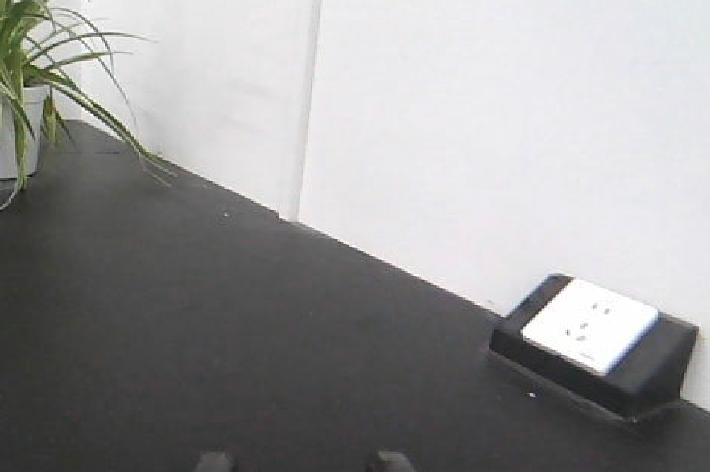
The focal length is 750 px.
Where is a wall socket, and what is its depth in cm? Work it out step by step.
Location: (590, 325)
Endpoints: (547, 303), (634, 345)
Apparent size = sqrt((634 - 547)^2 + (345 - 303)^2) = 97 px
Real size ≈ 8.6 cm
Depth = focal length * real size / apparent size = 750 * 8.6 / 97 = 66.5 cm
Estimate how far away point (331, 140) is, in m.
0.975
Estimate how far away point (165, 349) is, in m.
0.641
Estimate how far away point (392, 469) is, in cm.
11.3
